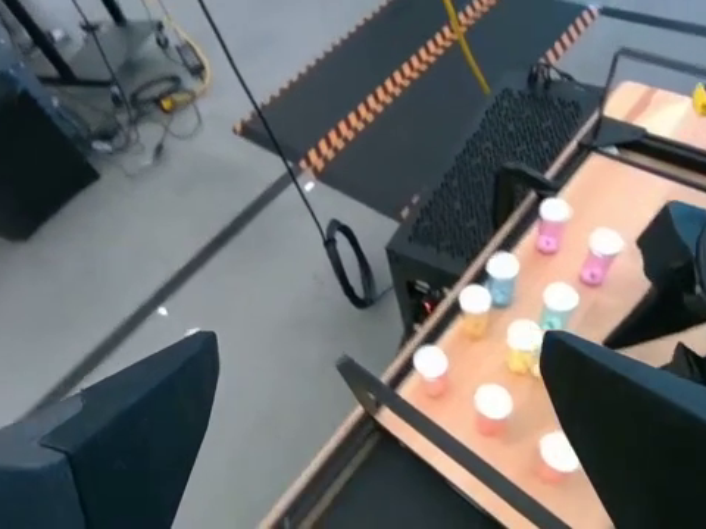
* **farther of the spot at pixel x=77, y=387 and the spot at pixel x=297, y=204:** spot at pixel x=297, y=204
* **camera range to the spot at pixel x=9, y=303 (feet):** 6
* **the spot at pixel x=208, y=91 depth from viewpoint (feet):** 8
* **3D distance between the spot at pixel x=9, y=303 and the spot at pixel x=77, y=387 (feet):** 2
* **distance to the spot at pixel x=175, y=27 minus distance to the spot at pixel x=602, y=235 (feet):** 8
* **the spot at pixel x=280, y=181 camera depth (feet):** 6
* **Euclidean the spot at pixel x=602, y=235–the spot at pixel x=297, y=204 (feet):** 5
